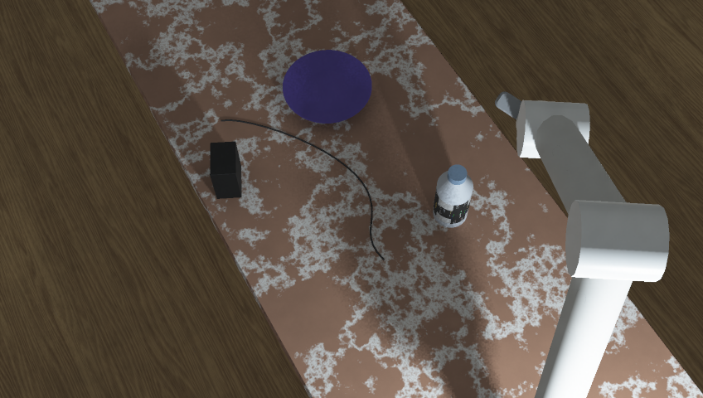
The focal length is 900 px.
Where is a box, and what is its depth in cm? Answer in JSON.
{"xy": [225, 170], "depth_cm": 147.8}
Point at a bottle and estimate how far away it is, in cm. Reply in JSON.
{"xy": [453, 196], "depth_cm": 143.0}
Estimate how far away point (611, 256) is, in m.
0.81
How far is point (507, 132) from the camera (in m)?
2.59
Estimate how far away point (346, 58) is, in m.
1.66
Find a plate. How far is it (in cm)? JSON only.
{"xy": [327, 86], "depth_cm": 165.2}
